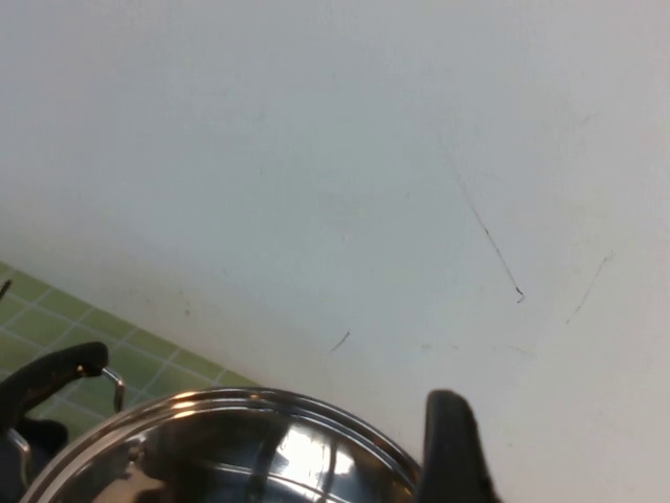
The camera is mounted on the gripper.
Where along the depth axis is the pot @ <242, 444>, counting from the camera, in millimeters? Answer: 375
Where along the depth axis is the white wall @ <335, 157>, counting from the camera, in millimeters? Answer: 445
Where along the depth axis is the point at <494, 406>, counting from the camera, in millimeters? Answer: 492
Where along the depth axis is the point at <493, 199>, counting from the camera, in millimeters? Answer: 420
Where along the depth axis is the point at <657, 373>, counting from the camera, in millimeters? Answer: 434
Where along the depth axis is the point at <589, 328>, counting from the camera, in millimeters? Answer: 436
